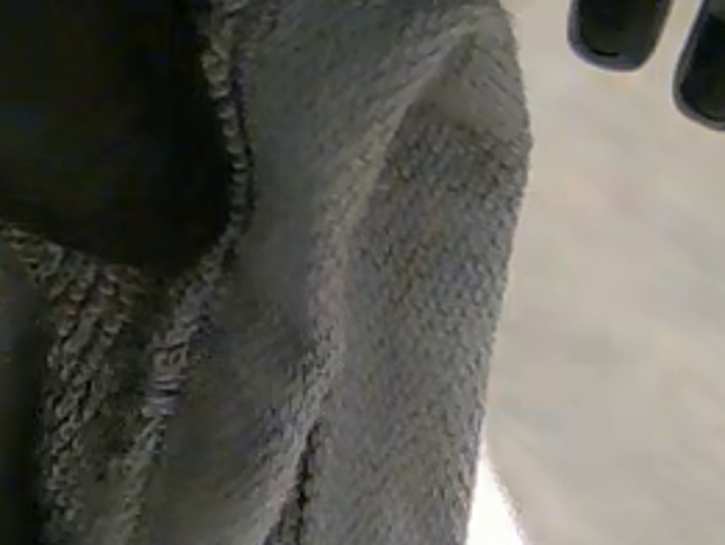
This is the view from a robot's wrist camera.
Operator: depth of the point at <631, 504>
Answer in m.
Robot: Maybe 0.664 meters.
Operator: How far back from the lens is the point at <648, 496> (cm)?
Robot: 66.0 centimeters or so.
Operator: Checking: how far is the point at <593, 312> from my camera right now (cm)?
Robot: Approximately 73.0 centimeters.
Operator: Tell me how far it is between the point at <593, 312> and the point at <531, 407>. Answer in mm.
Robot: About 74 millimeters, straight-line.
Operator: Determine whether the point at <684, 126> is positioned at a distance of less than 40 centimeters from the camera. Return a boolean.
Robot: false
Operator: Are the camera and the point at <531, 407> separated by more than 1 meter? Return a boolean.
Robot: false
